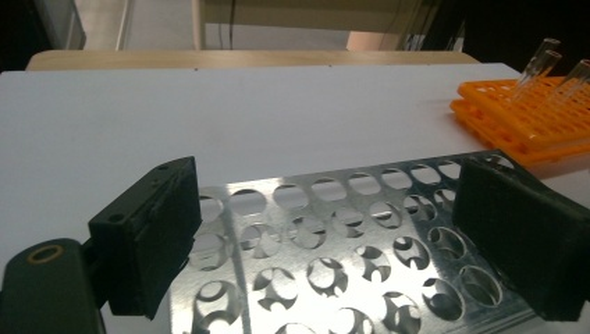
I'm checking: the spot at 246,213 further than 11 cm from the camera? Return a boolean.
true
